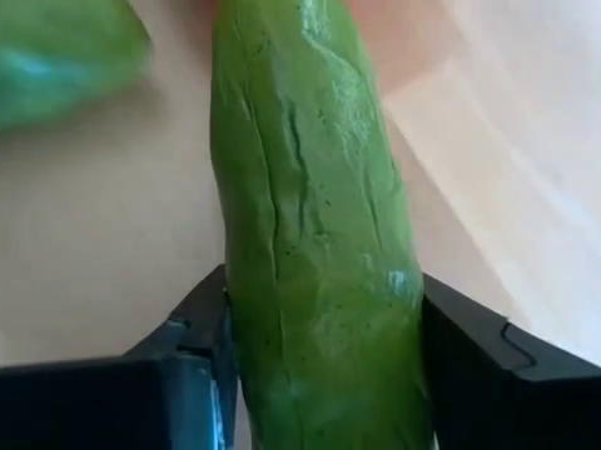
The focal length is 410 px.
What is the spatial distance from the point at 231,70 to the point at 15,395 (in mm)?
67

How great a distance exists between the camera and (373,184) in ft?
0.268

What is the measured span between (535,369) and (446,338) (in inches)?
0.82

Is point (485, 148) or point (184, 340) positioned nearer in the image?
point (184, 340)

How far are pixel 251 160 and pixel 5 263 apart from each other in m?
0.090

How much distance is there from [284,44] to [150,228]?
74 millimetres

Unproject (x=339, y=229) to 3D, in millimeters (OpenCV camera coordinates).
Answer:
(7, 1, 78)

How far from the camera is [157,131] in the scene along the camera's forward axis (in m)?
0.133

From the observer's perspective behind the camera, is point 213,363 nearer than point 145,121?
Yes

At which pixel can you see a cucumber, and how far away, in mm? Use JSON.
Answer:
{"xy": [318, 238], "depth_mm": 77}

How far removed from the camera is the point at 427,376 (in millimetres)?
92

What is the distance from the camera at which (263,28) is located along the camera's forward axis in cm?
8.1

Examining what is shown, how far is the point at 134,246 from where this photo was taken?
0.412 ft

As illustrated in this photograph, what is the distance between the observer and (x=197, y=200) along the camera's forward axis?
5.17 inches

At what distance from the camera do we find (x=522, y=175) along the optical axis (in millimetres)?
155

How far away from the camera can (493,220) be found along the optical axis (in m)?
0.149

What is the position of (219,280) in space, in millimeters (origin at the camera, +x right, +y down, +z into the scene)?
(-19, 13, 94)

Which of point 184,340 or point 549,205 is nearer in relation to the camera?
point 184,340
